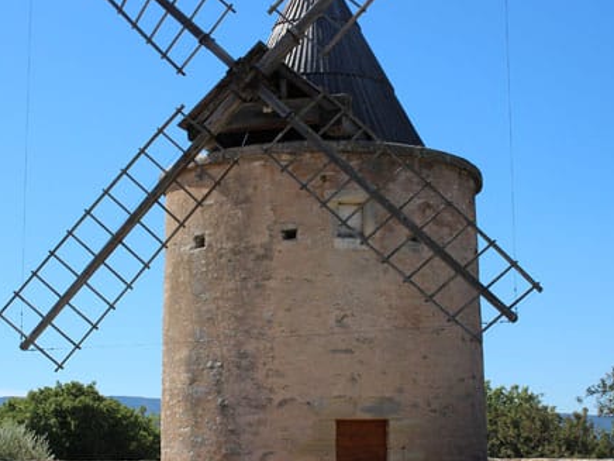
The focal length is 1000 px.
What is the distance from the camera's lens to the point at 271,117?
13.4m

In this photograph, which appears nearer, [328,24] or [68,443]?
[328,24]

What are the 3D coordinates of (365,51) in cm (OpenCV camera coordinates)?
(87, -267, 1511)

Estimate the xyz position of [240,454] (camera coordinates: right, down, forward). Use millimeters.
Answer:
(-829, 2772, 12329)

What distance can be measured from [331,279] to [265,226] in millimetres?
1099

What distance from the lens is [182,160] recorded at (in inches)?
525

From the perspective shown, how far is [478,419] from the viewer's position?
13.4 metres

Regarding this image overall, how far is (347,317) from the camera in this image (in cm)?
1260

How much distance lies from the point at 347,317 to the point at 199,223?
241cm

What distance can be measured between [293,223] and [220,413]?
2.58m

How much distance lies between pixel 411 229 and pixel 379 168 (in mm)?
1011

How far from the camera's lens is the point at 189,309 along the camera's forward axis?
520 inches

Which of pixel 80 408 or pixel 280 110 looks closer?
pixel 280 110

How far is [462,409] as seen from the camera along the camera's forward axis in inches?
516

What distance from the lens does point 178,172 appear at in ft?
43.9

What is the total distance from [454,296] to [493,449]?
12797mm

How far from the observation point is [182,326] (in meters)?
13.3

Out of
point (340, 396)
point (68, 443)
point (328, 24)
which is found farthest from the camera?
point (68, 443)

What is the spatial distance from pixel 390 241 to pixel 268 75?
267cm

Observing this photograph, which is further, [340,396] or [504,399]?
[504,399]

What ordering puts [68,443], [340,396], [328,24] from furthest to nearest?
1. [68,443]
2. [328,24]
3. [340,396]

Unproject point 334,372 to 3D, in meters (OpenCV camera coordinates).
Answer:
(0.34, 1.77, 12.42)

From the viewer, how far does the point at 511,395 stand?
29566 millimetres
